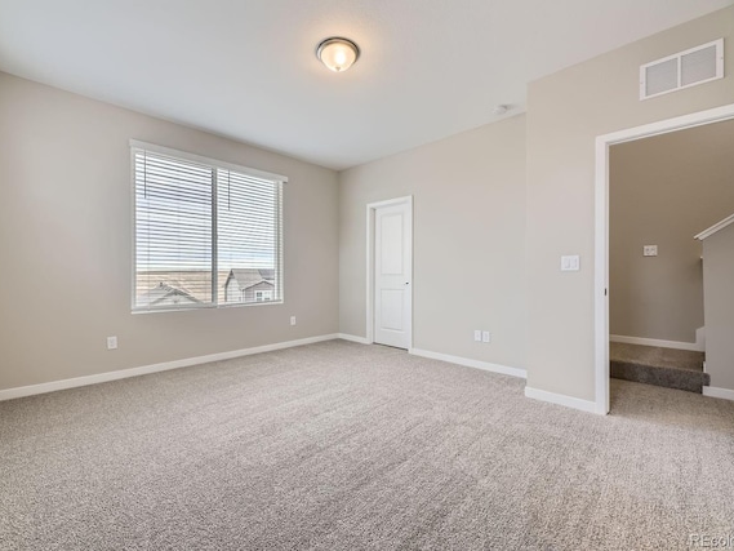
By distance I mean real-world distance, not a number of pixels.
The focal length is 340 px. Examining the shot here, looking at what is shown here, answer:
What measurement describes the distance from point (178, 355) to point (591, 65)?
4.77 meters

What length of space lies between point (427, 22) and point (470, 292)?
8.88ft

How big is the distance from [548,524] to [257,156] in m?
4.66

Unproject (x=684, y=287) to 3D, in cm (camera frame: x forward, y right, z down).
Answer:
(416, 375, 14)

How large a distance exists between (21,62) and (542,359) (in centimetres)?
490

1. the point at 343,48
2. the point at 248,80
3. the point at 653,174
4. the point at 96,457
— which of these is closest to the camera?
the point at 96,457

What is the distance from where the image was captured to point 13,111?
287cm

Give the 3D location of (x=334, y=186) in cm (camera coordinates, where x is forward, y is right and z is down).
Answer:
(560, -53, -145)

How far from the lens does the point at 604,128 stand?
8.65ft

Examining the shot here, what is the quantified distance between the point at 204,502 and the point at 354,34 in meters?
2.93

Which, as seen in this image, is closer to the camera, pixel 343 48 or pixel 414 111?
pixel 343 48

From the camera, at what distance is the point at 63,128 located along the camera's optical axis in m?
3.12

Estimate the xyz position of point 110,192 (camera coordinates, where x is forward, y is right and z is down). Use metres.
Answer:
(3.38, -2.56, -0.82)

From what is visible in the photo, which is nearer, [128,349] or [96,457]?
[96,457]

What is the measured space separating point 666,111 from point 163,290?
15.3 feet

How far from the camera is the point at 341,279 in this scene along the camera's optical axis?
5.63m

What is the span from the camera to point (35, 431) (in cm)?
229

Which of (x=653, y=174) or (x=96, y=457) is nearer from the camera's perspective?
(x=96, y=457)

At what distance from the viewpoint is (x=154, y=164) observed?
3673mm

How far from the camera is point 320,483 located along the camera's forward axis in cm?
177

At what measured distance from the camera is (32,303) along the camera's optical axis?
297 cm

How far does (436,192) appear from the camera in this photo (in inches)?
172

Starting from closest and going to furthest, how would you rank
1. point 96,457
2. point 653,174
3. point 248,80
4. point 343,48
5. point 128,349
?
1. point 96,457
2. point 343,48
3. point 248,80
4. point 128,349
5. point 653,174
